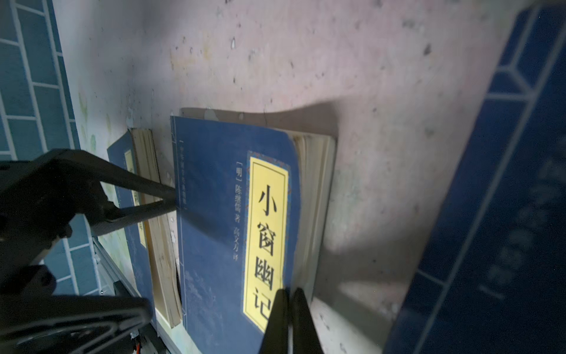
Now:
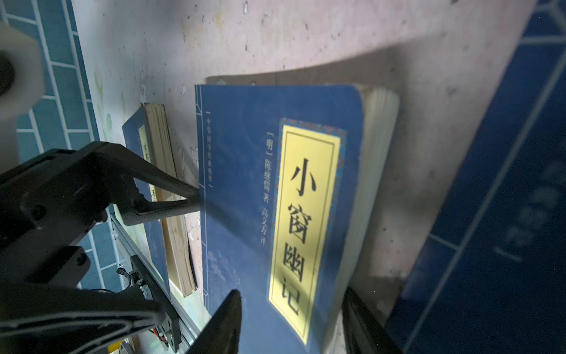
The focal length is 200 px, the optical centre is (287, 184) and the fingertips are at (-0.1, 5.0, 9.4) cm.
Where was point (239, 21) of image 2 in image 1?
[227, 55]
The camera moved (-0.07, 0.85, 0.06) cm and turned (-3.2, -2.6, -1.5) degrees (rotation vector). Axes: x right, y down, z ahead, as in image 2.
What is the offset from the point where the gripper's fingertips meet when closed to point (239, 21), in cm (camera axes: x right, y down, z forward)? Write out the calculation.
In image 1: (227, 55)
Lens distortion: small, but non-square pixels can throw off triangulation
Depth by eye ≈ 10.9 cm
Right of the camera ≈ -2.6 cm
Down from the camera ≈ -8.3 cm
From the fingertips = (right, down, depth) - fingertips = (-2.6, -8.3, 10.9) - (-0.1, 5.0, 9.4) = (-2.5, -13.3, 1.5) cm
Is that point where the fingertips would close? no
